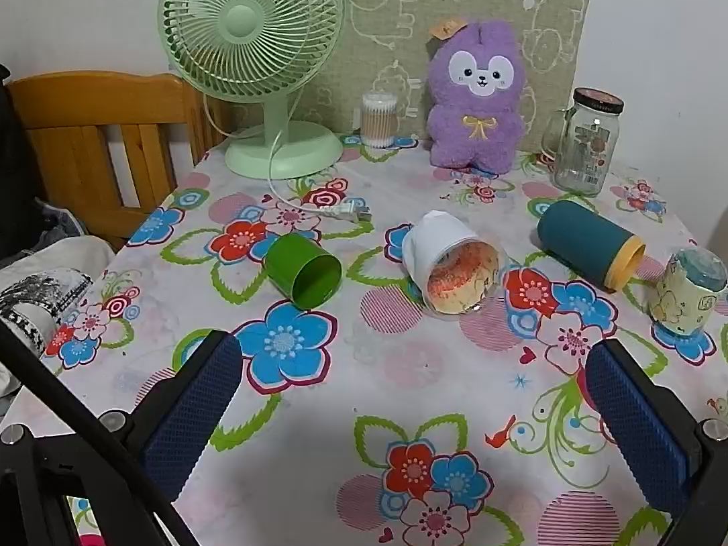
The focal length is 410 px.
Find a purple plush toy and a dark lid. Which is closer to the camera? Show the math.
Purple plush toy: pixel (476, 74), depth: about 53.8 cm
Dark lid: pixel (602, 101), depth: about 48.3 cm
Compare the depths: 48.3 < 53.8
Closer to the camera: dark lid
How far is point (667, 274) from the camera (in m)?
0.339
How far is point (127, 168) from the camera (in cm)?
69.6
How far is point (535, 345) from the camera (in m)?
0.323
